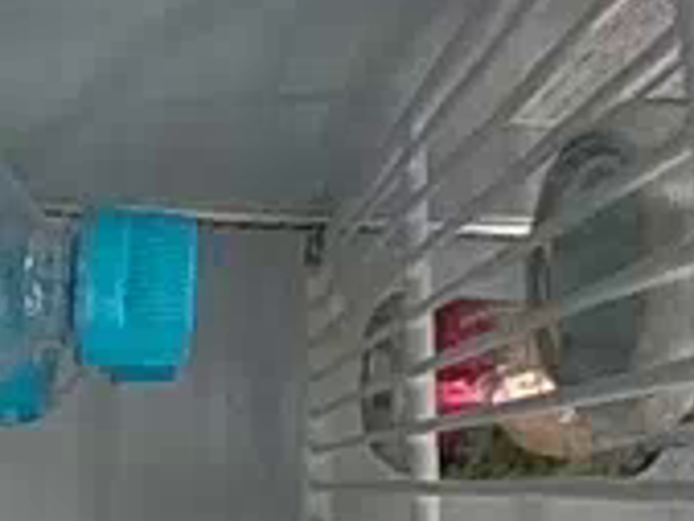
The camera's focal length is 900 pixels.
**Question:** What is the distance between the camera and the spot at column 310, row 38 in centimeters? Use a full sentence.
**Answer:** The distance between the lens and the spot at column 310, row 38 is 27.0cm.

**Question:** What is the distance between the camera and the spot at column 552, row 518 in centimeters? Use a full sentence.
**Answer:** The distance between the lens and the spot at column 552, row 518 is 48.6cm.

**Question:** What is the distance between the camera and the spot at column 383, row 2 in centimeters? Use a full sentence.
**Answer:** The distance between the lens and the spot at column 383, row 2 is 25.0cm.

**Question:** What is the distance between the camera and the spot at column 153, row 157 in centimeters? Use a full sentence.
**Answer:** The distance between the lens and the spot at column 153, row 157 is 36.4cm.

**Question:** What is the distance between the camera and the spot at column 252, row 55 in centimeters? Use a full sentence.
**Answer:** The distance between the lens and the spot at column 252, row 55 is 27.8cm.

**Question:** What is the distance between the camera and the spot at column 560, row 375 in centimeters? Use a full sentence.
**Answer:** The distance between the lens and the spot at column 560, row 375 is 19.7cm.

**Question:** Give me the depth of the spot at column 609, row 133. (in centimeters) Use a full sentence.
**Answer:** Along the camera's viewing axis, the spot at column 609, row 133 is 17.7cm out.

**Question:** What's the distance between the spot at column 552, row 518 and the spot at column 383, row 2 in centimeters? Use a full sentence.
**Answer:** The 3D distance between the spot at column 552, row 518 and the spot at column 383, row 2 comes to 32.5cm.

